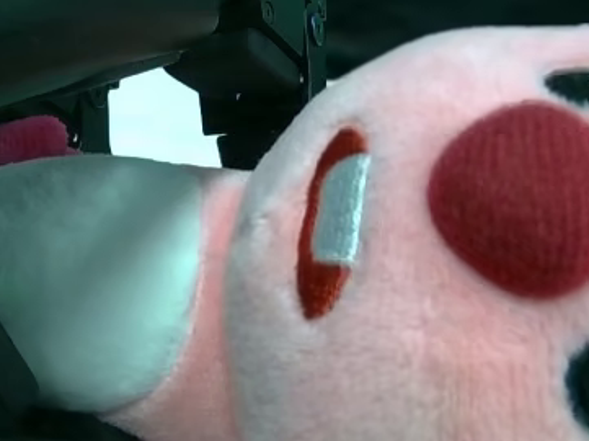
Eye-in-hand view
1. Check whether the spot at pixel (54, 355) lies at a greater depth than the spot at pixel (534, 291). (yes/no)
yes
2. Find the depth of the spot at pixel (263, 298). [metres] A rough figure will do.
about 0.08 metres
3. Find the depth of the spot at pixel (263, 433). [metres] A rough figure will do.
about 0.08 metres
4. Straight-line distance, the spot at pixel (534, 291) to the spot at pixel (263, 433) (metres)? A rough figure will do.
about 0.03 metres
